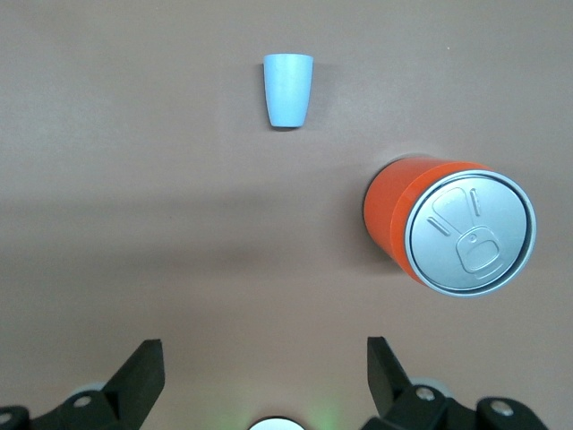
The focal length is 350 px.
Query: How far do you reckon point column 71, row 208 is from point column 474, row 22 in inches? Digits only.
Result: 30.5
Query: So how far away from us is point column 258, row 21 in this picture in inches? Digits only.
Result: 22.4
Query: Estimate depth: point column 270, row 315. [inches] Digits only.
Result: 26.5
Query: distance from camera to point column 146, row 69 in inches? Digits only.
Result: 23.0
Query: please estimate depth for point column 440, row 106
[inches] Digits only.
Result: 23.4
